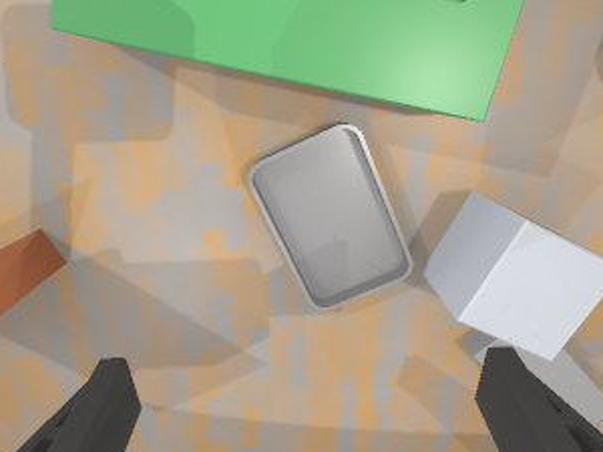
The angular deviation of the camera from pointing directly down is 19°.
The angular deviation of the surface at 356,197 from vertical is 90°.
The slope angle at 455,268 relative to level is 90°.
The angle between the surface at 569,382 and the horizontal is 0°.
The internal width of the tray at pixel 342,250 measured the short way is 47 millimeters.
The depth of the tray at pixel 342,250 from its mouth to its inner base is 9 millimeters.
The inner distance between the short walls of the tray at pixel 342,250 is 71 millimeters.
